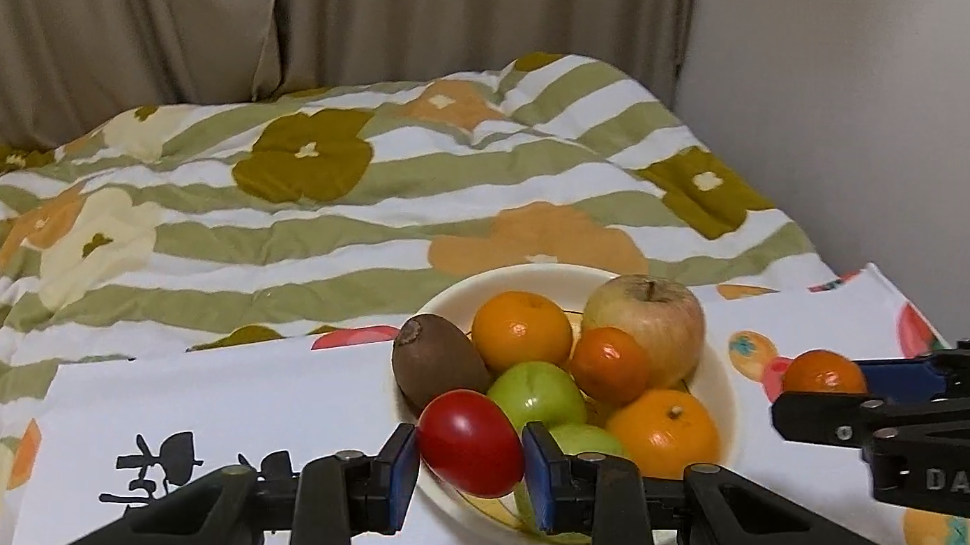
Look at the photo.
The distance from the camera to the cream bowl @ x=722, y=392 is 27.8 cm.
Of the red tomato @ x=471, y=443 and the kiwi @ x=437, y=360, the one nearer the lens is the red tomato.
Measured in 3D, the distance from the apple @ x=646, y=323 to the kiwi @ x=437, y=360 is 11.2 cm.
Side to side, the width of the red tomato @ x=471, y=443 is about 3.4 cm.
In camera coordinates, the apple @ x=646, y=323 has a depth of 26.6 cm.
